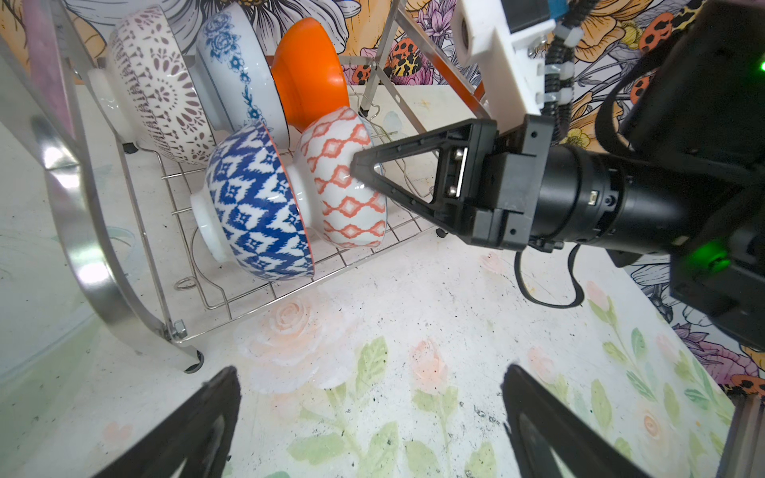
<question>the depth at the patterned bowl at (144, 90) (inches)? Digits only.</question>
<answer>7.2</answer>
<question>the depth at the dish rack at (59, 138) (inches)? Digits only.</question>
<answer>4.5</answer>
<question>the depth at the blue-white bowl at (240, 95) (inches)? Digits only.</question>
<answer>8.4</answer>
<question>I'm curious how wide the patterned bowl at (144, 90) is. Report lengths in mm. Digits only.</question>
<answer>70</answer>
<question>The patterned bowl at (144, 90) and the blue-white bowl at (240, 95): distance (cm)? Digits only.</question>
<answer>6.0</answer>
